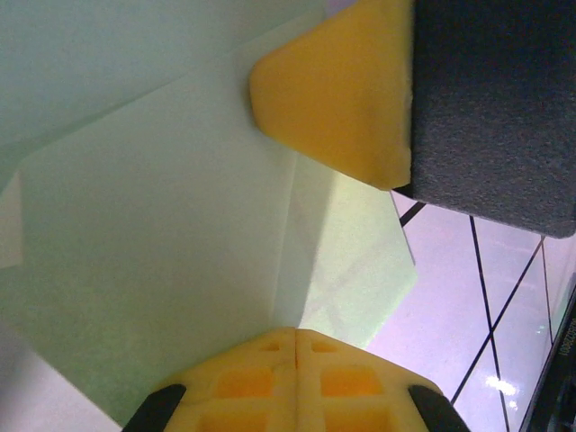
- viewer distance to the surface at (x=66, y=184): 61 millimeters.
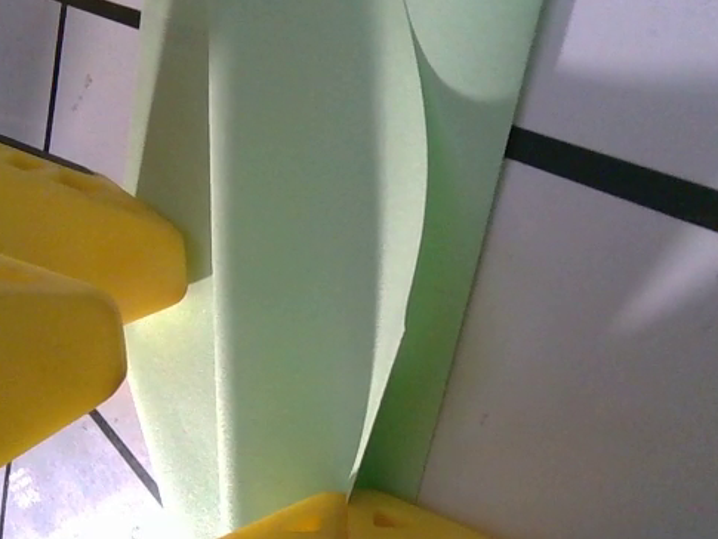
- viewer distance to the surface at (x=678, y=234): 64 millimeters.
